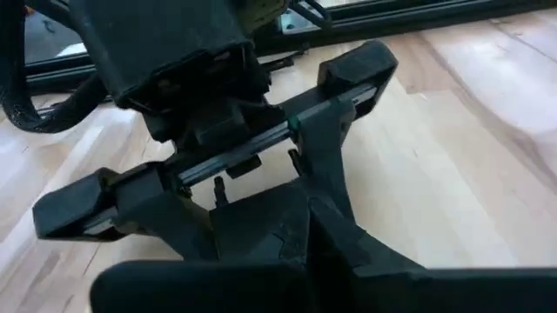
[request] Need depth of the spot at (295, 219) from the camera.
[reply] 83 mm
[request] whats closer to the camera the spot at (225, 216) or the spot at (372, 164)
[reply] the spot at (225, 216)
[request] What's the depth to the spot at (332, 146)?
[reply] 117 mm
[request] Do you think the spot at (10, 191) or the spot at (140, 32) is closer to the camera?
[reply] the spot at (140, 32)
[request] Estimate depth: the spot at (204, 136).
[reply] 117 mm
[request] How far is the spot at (140, 32) to the spot at (10, 191)?
[reply] 192 mm
